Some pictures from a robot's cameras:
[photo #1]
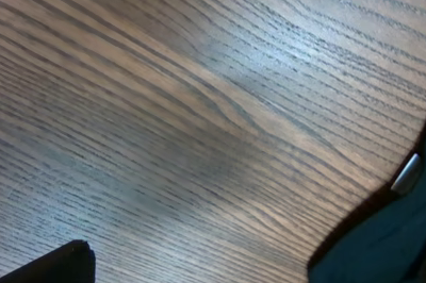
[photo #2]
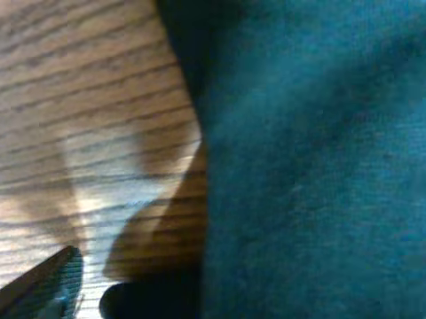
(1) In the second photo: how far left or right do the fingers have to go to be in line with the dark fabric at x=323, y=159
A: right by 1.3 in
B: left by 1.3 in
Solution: A
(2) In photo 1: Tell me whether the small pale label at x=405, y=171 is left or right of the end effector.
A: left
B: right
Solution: B
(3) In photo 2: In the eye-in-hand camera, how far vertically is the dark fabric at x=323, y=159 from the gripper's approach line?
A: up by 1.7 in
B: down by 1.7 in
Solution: A
